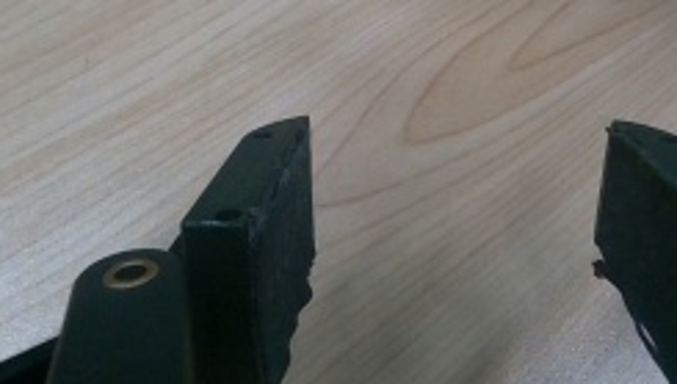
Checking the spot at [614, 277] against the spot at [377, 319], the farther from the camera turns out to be the spot at [377, 319].
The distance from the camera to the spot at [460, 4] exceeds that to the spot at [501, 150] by 1.0 in.
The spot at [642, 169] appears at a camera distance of 3.3 in.
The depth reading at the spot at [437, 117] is 5.7 in.
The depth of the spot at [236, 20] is 6.1 in.
